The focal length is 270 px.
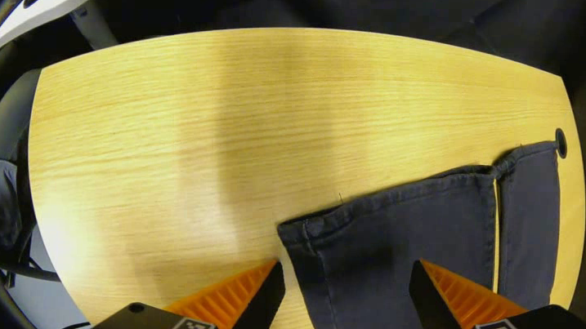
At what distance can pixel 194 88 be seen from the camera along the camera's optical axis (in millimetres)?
151

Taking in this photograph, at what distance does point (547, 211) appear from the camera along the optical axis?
0.22 m

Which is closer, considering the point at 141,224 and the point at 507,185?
the point at 141,224

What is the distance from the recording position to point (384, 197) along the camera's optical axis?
165 millimetres

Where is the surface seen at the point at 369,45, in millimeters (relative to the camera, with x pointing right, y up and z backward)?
(55, 108, -180)

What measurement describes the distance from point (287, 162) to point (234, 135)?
0.04m

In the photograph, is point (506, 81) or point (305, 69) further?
point (506, 81)

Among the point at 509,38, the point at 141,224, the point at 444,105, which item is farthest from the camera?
the point at 509,38

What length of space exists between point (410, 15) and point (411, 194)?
57.0 centimetres

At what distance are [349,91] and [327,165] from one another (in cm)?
6.2

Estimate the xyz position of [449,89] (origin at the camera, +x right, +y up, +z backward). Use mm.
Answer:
(135, 78, -193)

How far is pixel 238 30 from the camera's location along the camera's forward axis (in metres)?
0.16

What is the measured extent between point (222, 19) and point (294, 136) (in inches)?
31.67

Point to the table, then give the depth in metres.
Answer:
(177,135), 0.147 metres

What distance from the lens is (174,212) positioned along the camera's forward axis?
0.464 feet

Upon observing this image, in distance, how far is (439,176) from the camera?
18.1 cm

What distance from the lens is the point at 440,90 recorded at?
19.1 cm

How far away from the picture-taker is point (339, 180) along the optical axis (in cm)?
16.5
